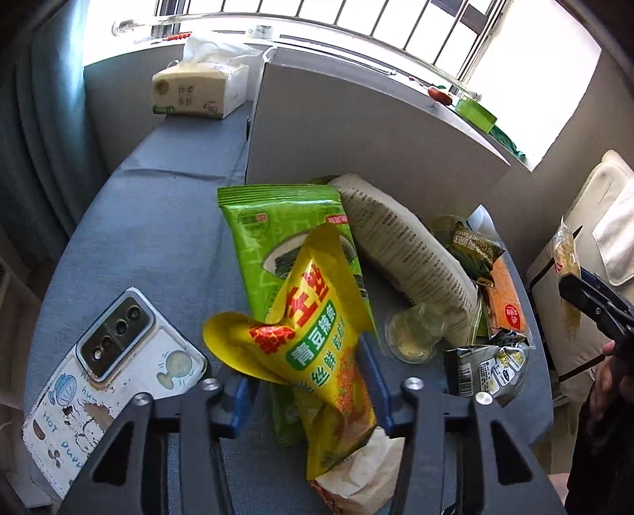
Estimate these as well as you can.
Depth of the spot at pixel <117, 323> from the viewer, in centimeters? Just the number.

11

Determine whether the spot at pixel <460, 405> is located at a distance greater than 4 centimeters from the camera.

yes

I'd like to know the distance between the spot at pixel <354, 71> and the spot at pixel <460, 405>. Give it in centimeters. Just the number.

40

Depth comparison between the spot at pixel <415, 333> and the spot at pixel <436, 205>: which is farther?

spot at pixel <436, 205>

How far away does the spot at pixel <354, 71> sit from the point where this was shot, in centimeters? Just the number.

27

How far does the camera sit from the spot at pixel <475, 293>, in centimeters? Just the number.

17

